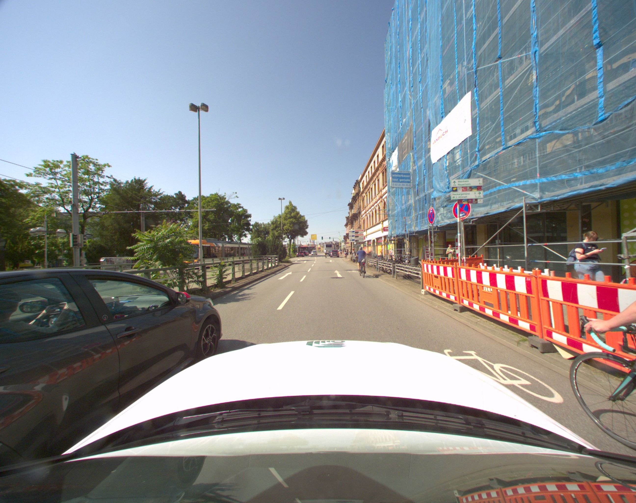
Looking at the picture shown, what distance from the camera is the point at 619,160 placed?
4.84 m

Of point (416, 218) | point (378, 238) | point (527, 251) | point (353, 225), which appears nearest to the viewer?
point (527, 251)

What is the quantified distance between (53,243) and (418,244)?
51.6 m

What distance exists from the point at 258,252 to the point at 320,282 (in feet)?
67.9

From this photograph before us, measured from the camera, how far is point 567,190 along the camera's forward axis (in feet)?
19.3

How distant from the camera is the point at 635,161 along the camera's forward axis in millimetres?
4552

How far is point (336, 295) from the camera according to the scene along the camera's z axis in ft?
27.2

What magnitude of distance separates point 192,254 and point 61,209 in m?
49.7

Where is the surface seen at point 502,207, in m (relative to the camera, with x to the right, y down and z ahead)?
(6.10, -1.43, 8.08)

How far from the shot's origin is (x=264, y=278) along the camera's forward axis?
15414 mm

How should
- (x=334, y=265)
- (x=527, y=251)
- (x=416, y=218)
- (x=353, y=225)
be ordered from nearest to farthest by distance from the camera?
(x=527, y=251) < (x=416, y=218) < (x=334, y=265) < (x=353, y=225)

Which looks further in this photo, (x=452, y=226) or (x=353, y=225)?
(x=353, y=225)

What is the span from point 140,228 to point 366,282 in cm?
2879

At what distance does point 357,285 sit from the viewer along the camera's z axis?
10.6 meters

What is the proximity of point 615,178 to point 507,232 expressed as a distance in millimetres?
7695

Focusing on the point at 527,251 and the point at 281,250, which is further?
the point at 281,250

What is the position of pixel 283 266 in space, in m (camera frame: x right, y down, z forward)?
(-4.02, 1.64, 24.42)

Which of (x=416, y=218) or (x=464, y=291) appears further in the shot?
(x=416, y=218)

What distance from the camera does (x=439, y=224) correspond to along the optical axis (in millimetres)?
12393

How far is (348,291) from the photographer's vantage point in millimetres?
9102

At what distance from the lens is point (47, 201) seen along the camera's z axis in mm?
36818

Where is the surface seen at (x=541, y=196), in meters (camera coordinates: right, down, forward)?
(6.07, -1.45, 6.59)

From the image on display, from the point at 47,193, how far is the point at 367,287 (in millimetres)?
55853
